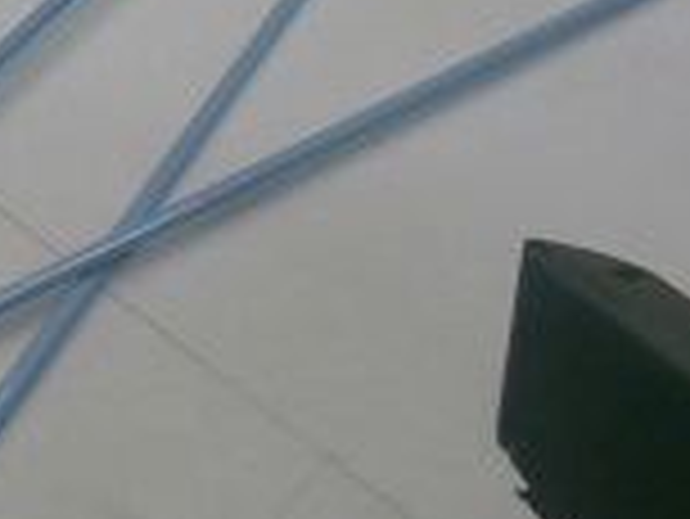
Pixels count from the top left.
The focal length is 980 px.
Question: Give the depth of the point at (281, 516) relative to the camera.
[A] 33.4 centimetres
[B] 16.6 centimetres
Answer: B

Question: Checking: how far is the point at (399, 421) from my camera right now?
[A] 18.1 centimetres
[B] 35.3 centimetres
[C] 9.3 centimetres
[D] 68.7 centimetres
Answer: A

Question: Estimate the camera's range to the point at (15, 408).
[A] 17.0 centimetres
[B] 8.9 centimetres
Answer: A

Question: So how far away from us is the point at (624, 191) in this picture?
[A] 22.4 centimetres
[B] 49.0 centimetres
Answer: A

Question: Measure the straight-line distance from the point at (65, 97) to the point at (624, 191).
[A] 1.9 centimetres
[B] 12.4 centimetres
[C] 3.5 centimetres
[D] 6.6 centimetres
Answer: B

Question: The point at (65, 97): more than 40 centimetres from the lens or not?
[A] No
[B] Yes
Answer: A

